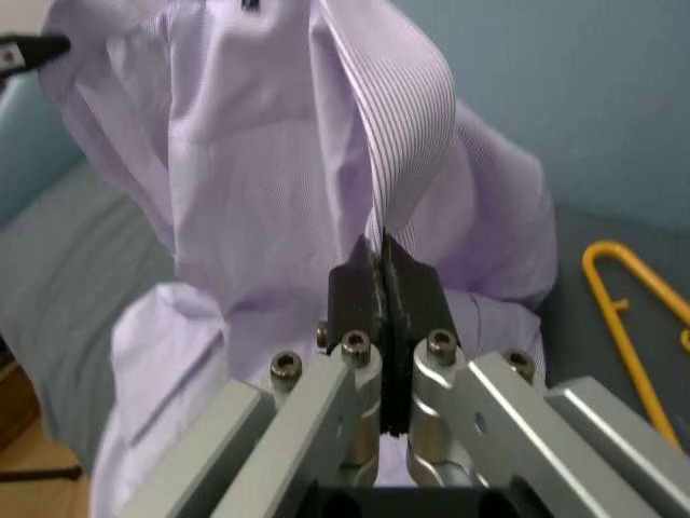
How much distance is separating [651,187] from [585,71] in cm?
13.6

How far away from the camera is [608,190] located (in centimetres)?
45.5

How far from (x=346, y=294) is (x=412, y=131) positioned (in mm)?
64

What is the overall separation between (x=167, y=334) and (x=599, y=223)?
0.61 m

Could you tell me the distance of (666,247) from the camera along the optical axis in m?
0.41

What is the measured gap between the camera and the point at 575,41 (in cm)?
40.4

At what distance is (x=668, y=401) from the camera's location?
0.30m

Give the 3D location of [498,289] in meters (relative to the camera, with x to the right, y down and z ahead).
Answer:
(0.153, 0.021, 0.338)

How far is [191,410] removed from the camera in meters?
0.43

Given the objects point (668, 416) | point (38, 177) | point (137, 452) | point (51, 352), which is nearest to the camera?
point (668, 416)

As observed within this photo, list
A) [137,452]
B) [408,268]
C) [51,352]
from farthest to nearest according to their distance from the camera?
1. [51,352]
2. [137,452]
3. [408,268]

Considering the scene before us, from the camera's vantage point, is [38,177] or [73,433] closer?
[73,433]

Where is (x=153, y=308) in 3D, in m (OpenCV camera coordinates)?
(-0.295, 0.055, 0.550)

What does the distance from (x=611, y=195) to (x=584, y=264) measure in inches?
4.27

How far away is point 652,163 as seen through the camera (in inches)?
16.20

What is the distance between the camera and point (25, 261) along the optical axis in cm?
84.6

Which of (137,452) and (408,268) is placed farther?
(137,452)

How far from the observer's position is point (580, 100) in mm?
428

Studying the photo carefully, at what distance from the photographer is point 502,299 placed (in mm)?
344

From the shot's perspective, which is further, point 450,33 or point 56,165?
point 56,165

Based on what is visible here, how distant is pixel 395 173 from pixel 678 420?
335 millimetres

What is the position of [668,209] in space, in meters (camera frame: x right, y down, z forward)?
(0.403, -0.047, 0.423)

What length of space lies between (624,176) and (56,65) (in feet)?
2.00
